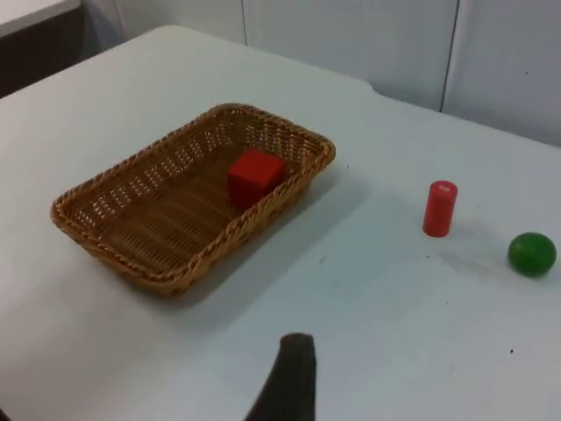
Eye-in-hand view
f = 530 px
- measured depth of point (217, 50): 101 centimeters
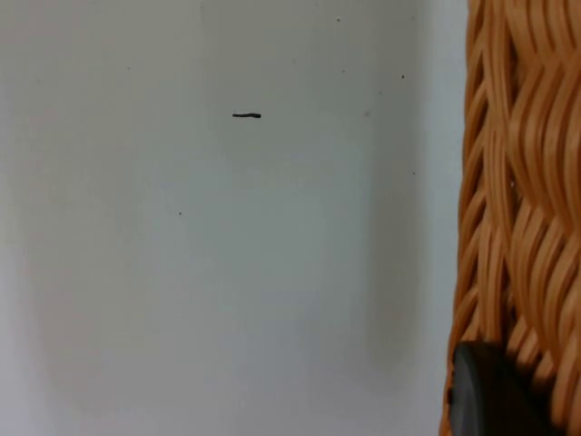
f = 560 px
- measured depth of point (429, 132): 32 centimeters
